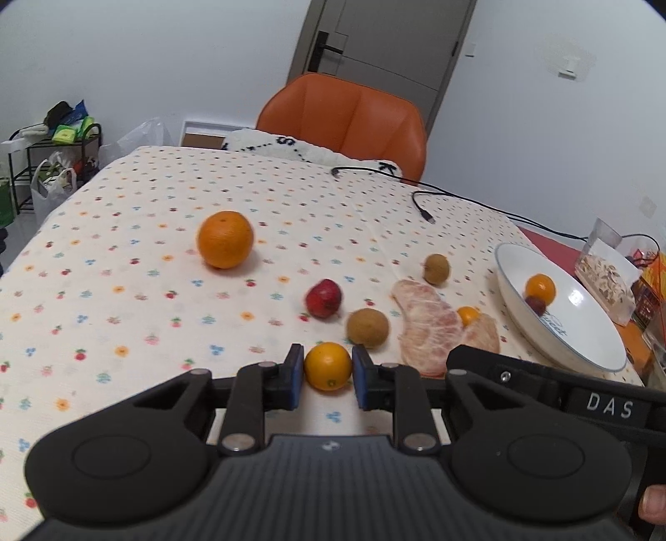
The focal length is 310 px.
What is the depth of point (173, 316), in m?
0.17
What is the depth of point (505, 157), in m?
1.11
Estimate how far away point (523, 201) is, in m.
1.03
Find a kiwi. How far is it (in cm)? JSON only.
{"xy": [369, 327], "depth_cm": 18.4}
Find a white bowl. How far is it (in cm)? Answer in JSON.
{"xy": [574, 331], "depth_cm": 28.3}
